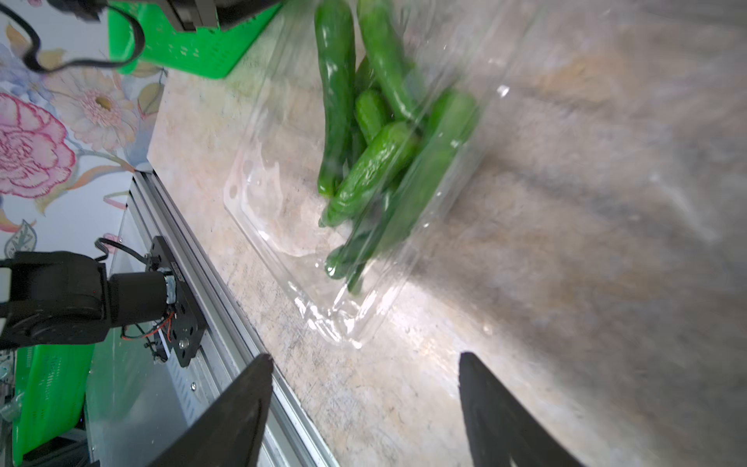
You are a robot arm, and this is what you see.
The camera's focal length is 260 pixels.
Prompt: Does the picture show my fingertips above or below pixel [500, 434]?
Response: Above.

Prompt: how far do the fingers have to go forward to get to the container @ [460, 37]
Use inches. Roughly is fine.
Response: 5 in.

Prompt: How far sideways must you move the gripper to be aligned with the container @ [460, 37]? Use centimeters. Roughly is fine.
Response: Right: 6 cm.

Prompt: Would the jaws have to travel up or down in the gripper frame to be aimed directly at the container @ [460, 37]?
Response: Up.

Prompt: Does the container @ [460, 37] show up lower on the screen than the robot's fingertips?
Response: No.

